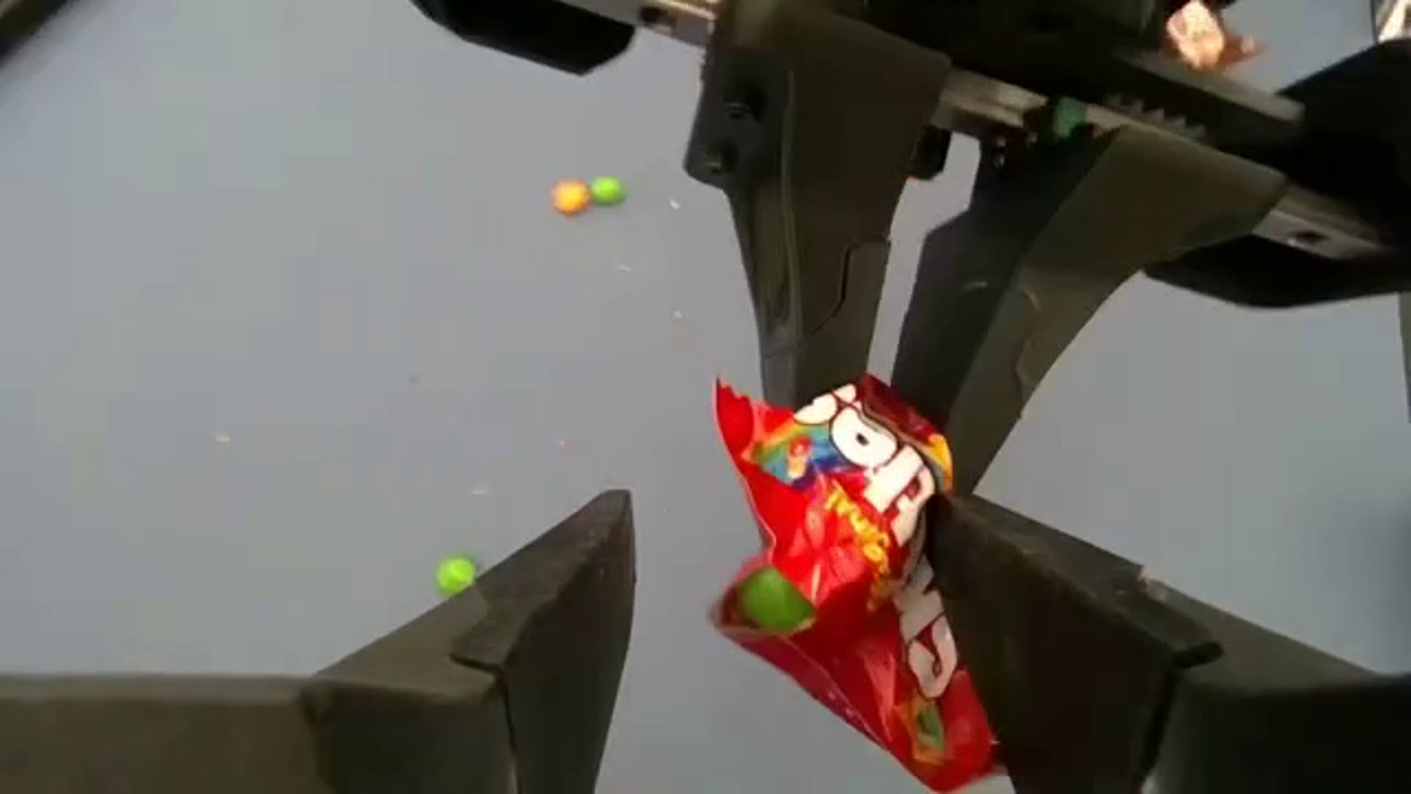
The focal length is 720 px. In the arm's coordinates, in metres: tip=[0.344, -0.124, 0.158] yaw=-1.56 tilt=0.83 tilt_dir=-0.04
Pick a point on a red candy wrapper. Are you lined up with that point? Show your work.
Red candy wrapper: pixel (830, 607)
Going straight down, the gripper lands at: (777, 528)
Gap right in the image ≈ 0.005 m
Gap up in the image ≈ -0.014 m
Image right, in the arm's axes = (cos(yaw), sin(yaw)) = (cos(-1.56), sin(-1.56)) = (0.011, -1.000)
Image up, in the arm's axes = (-sin(yaw), cos(yaw)) = (1.000, 0.011)
Move = gap right * image right + gap up * image up = 0.005 * (0.011, -1.000) + (-0.014) * (1.000, 0.011) = (-0.014, -0.005) m
Target = tip + move = (0.344, -0.124) + (-0.014, -0.005) = (0.330, -0.129) m
Length of the move = sqrt((-0.014)^2 + (-0.005)^2) = 0.015 m
Lined up (within 0.02 m)? 0.015 < 0.02, so yes
